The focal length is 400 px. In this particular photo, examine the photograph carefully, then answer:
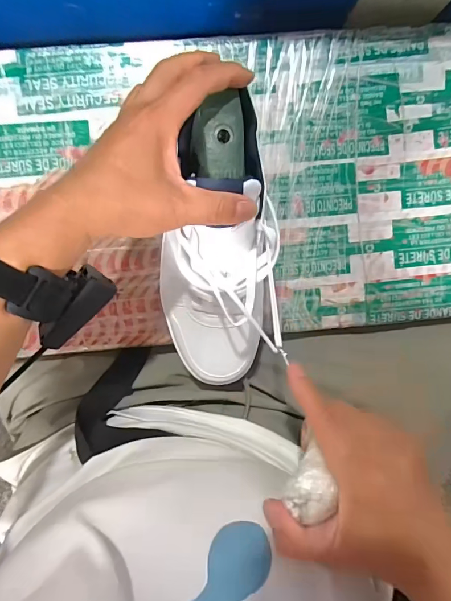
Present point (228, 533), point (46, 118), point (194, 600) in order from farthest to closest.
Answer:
point (46, 118) > point (228, 533) > point (194, 600)

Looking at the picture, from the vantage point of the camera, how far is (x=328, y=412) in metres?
0.291

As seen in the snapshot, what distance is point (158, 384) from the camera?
1.474ft

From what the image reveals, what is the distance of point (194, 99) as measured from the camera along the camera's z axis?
28.7cm

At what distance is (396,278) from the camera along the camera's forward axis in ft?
1.486

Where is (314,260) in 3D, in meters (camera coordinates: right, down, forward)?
(0.099, -0.045, 0.447)

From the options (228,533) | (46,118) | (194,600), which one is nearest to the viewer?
(194,600)

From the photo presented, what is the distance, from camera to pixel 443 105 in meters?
0.435

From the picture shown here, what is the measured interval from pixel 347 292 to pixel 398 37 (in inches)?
10.83

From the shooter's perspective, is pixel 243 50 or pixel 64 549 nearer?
pixel 64 549

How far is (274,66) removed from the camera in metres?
0.420

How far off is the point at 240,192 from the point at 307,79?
0.211 m

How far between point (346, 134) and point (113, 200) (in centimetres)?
28.5

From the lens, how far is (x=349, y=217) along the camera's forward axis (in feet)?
1.449

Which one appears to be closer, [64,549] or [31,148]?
[64,549]

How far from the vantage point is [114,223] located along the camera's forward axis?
0.280 m

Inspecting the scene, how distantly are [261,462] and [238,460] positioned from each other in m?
0.021

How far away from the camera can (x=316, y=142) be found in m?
0.432

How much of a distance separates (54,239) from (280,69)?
0.306 metres

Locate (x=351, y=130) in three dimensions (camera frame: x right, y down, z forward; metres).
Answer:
(0.135, -0.184, 0.431)

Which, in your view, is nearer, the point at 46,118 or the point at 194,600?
the point at 194,600

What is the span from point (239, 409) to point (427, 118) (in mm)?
373

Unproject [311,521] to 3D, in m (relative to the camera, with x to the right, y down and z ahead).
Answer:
(0.058, 0.148, 0.268)
